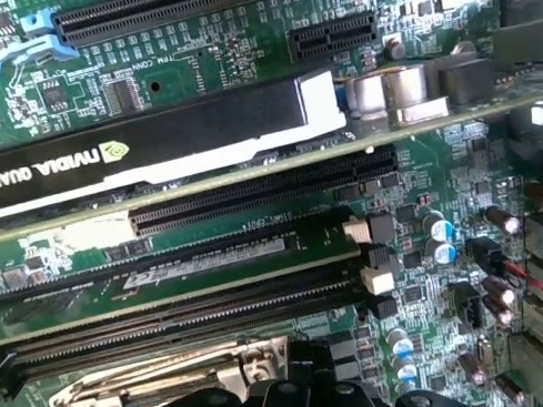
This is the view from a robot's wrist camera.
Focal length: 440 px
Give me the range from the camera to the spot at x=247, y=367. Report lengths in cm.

17.0 cm

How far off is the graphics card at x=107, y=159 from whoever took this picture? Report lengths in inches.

3.0 in

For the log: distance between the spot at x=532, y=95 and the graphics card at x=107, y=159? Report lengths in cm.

7.5 cm

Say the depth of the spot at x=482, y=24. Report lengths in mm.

141 mm

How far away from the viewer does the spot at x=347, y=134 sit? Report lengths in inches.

3.2 in

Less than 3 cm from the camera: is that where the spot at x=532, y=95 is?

No

